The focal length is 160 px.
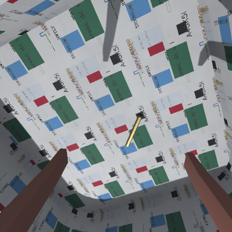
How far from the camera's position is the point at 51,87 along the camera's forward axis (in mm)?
201

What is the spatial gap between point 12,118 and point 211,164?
284mm

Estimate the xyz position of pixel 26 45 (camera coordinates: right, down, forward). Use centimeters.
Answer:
(-9.6, -7.6, 18.3)

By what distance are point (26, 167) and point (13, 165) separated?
0.022 m

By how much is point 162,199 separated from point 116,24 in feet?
0.845

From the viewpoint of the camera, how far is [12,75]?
19.8cm

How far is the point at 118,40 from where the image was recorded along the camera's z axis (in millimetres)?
173

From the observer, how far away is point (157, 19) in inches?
6.36

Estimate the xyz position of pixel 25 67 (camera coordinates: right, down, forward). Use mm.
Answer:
(-102, -55, 193)

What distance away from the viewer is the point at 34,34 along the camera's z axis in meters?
0.177

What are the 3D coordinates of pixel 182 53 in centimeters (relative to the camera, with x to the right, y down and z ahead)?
(7.3, -6.8, 17.3)

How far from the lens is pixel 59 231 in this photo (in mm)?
250

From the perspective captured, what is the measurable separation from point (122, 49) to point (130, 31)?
0.019m

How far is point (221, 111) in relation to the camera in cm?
19.6

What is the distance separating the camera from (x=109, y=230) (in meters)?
0.258

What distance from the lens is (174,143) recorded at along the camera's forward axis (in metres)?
0.221
